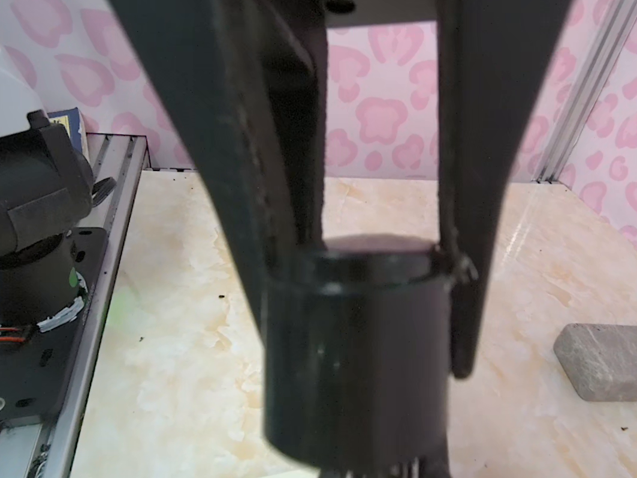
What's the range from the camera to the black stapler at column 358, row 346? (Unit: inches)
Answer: 1.9
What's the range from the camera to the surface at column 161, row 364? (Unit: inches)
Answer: 13.4
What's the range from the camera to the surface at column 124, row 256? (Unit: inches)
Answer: 17.2
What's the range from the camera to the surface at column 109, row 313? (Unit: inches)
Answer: 14.9
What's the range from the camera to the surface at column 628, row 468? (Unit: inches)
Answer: 11.4
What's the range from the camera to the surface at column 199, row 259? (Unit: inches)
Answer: 17.4
